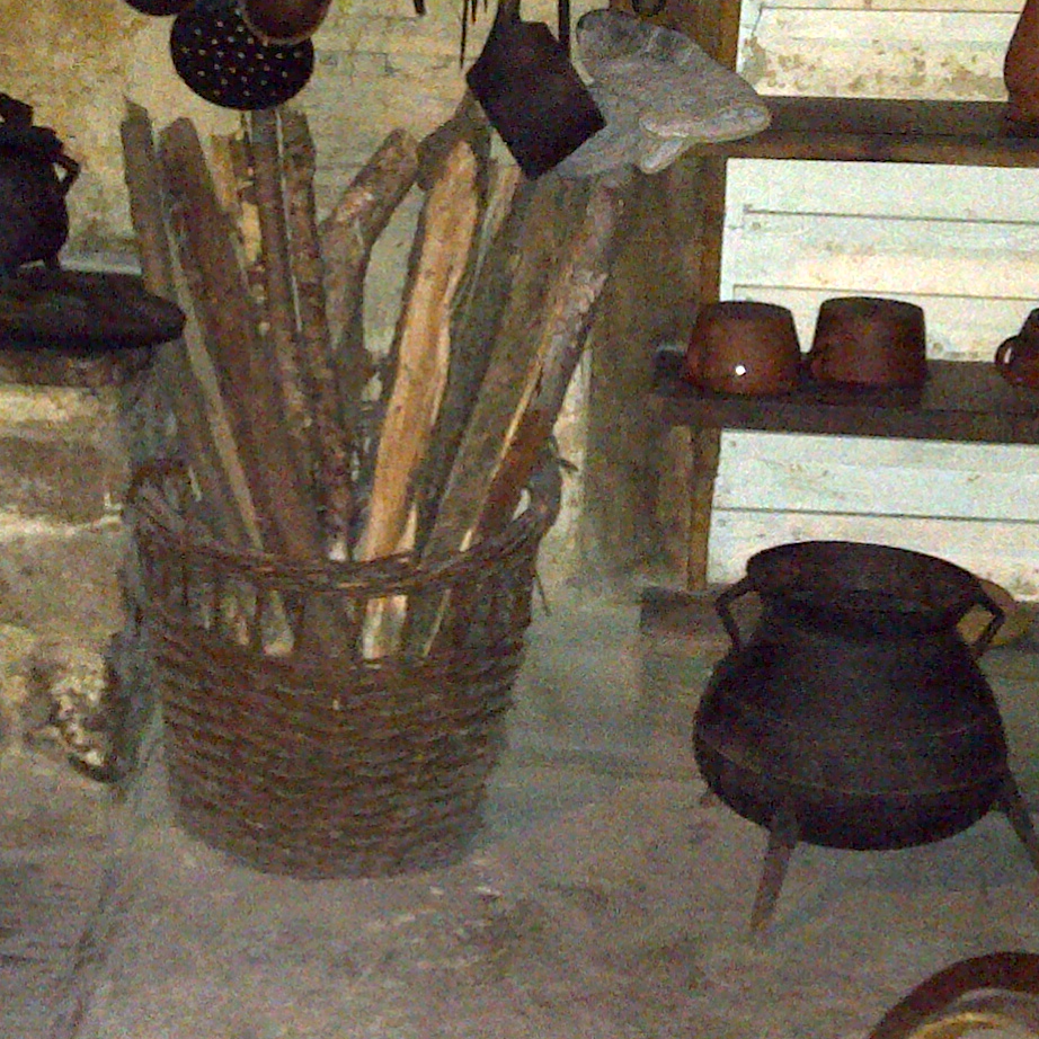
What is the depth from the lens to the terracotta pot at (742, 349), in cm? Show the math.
Edge pixels: (684, 359), (802, 358)
True span across the line of sight: about 19.7 cm
Apparent span = sqrt((802 - 684)^2 + (359 - 358)^2) = 118 px
Focal length: about 2360 px
Depth = focal length * true span / apparent span = 2360 * 19.7 / 118 = 394.0 cm
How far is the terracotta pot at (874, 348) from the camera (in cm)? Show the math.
Edge pixels: (809, 351), (925, 351)
True span across the line of sight: about 19.6 cm
Apparent span = 925 - 809 = 116 px
Depth = focal length * true span / apparent span = 2360 * 19.6 / 116 = 398.8 cm
